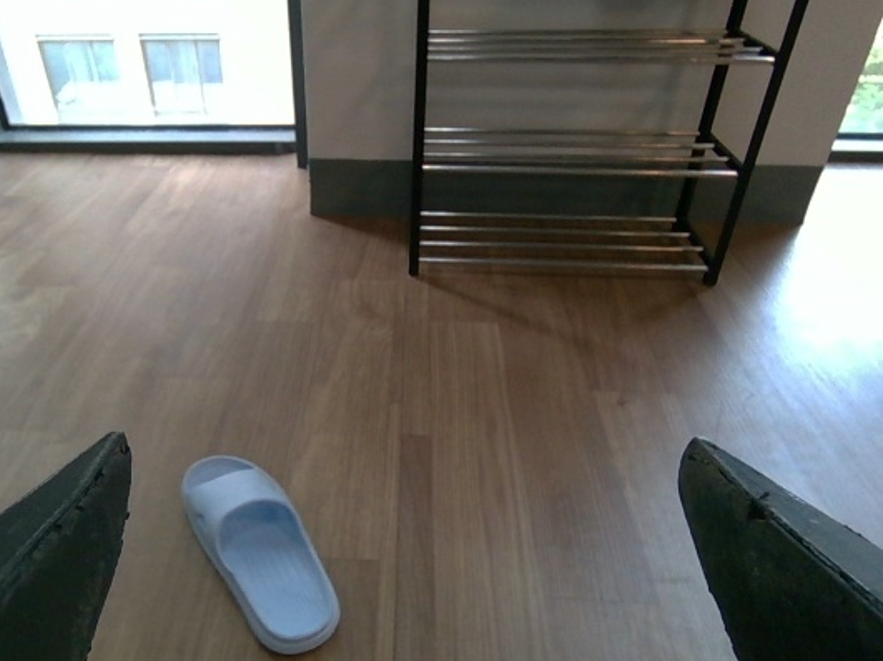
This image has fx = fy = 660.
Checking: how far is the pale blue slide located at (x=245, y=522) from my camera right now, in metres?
0.683 metres.
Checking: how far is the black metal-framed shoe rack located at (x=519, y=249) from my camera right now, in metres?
1.217 metres.
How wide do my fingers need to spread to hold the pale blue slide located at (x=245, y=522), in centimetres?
9.1 centimetres.
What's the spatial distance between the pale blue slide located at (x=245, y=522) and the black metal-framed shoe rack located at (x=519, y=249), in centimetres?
75.3 centimetres.
